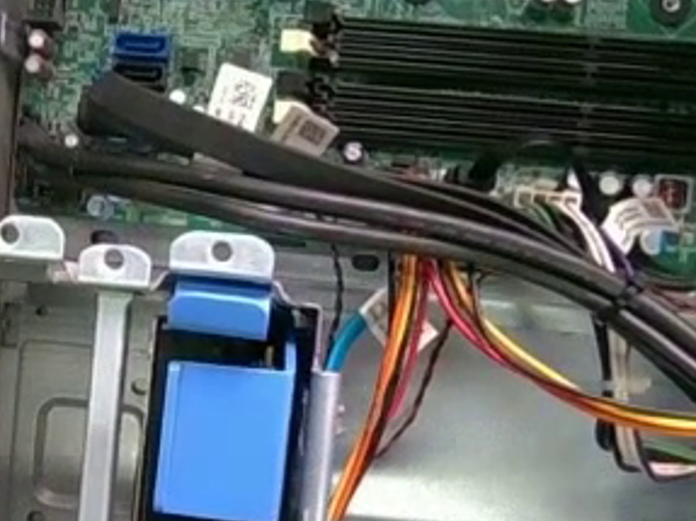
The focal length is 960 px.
Query: Say the depth of the spot at pixel (355, 476).
Result: 25.0 cm
Query: From this vantage point, how far off is the spot at pixel (522, 362)?
Result: 23.8 cm
Query: Depth reading at the spot at pixel (447, 69)?
Result: 30.7 cm
